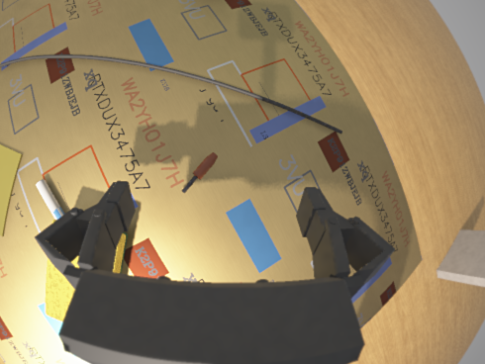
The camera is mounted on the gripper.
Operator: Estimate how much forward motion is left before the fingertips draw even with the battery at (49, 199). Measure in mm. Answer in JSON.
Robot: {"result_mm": 20}
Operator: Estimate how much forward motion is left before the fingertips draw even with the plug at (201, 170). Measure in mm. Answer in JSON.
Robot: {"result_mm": 59}
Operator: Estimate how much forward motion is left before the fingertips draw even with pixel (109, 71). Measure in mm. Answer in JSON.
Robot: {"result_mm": 116}
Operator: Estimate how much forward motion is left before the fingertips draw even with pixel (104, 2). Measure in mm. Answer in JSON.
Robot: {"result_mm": 179}
